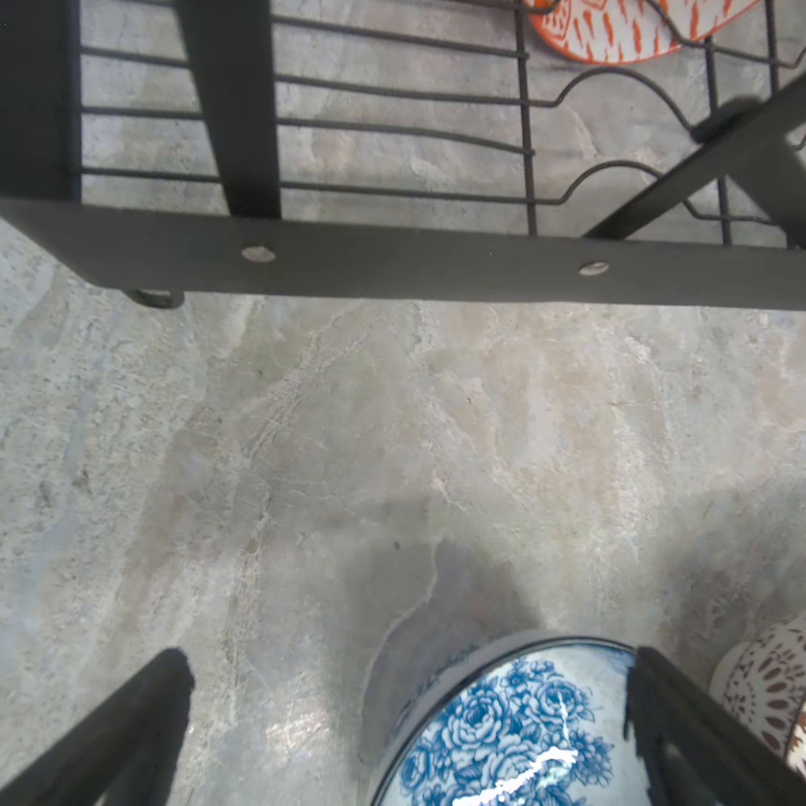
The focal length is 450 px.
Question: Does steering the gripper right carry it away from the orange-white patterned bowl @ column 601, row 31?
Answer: no

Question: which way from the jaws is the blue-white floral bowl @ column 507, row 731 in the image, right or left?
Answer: right

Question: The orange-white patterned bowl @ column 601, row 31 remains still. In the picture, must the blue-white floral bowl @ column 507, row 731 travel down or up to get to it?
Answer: up

